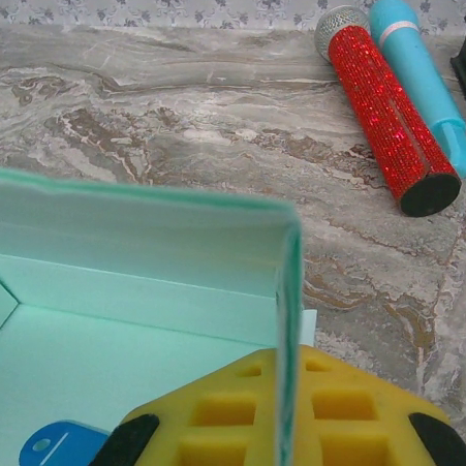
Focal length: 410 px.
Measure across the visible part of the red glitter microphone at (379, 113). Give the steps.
Physical size ~ 3.5 cm
Edges: (360, 124), (407, 98)
Size in pixels = sqrt((407 - 360)**2 + (124 - 98)**2) = 54 px
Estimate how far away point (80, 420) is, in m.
0.17
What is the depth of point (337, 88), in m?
0.36
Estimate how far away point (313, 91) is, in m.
0.35
